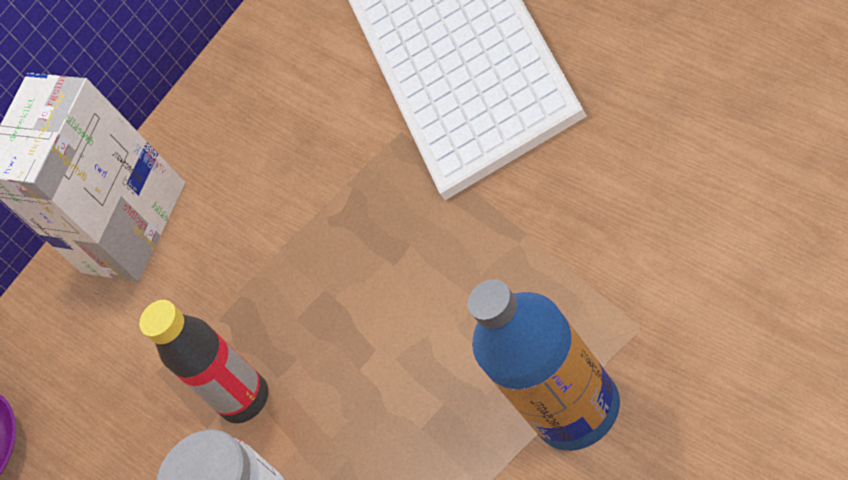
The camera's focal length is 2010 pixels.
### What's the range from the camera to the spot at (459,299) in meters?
1.54 m

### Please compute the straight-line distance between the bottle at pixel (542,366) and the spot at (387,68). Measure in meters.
0.42 m

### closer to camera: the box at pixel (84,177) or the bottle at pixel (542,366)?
the bottle

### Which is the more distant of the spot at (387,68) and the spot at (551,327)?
the spot at (387,68)

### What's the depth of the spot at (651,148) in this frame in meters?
1.54 m

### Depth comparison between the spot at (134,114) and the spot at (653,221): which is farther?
the spot at (134,114)

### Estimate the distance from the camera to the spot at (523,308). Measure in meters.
1.33 m

